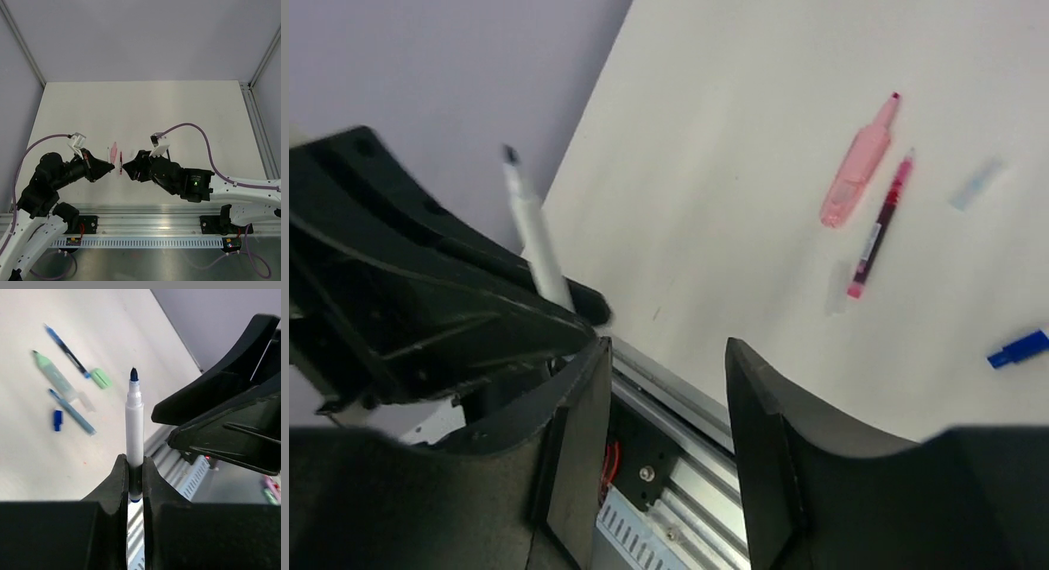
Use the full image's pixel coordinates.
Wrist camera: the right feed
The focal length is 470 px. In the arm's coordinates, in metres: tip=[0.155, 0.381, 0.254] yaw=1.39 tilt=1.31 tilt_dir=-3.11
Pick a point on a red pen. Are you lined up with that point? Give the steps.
Red pen: pixel (878, 226)
Going straight down, the gripper lands at: (889, 409)
Offset right in the image ~ 0.017 m (as if seen from straight overhead; perspective puts the point's pixel left of the landing spot)
Offset up in the image ~ 0.134 m
Image right, in the arm's axes = (cos(yaw), sin(yaw)) = (cos(1.39), sin(1.39)) = (0.180, 0.984)
Image up, in the arm's axes = (-sin(yaw), cos(yaw)) = (-0.984, 0.180)
Move = offset right * image right + offset up * image up = 0.017 * (0.180, 0.984) + 0.134 * (-0.984, 0.180) = (-0.129, 0.041) m
New position = tip + move = (0.155, 0.381) + (-0.129, 0.041) = (0.026, 0.422) m
Length of the move = sqrt((-0.129)**2 + 0.041**2) = 0.135 m
Lined up (within 0.02 m)? 0.135 >= 0.02, so no
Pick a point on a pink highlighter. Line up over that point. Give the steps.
Pink highlighter: pixel (856, 166)
Going straight down, the gripper lands at: (889, 409)
Offset right in the image ~ 0.010 m (as if seen from straight overhead; perspective puts the point's pixel left of the landing spot)
Offset up in the image ~ 0.189 m
Image right, in the arm's axes = (cos(yaw), sin(yaw)) = (cos(1.39), sin(1.39)) = (0.180, 0.984)
Image up, in the arm's axes = (-sin(yaw), cos(yaw)) = (-0.984, 0.180)
Move = offset right * image right + offset up * image up = 0.010 * (0.180, 0.984) + 0.189 * (-0.984, 0.180) = (-0.184, 0.044) m
New position = tip + move = (0.155, 0.381) + (-0.184, 0.044) = (-0.029, 0.425) m
Length of the move = sqrt((-0.184)**2 + 0.044**2) = 0.189 m
Lined up already (within 0.02 m)? 0.189 >= 0.02, so no
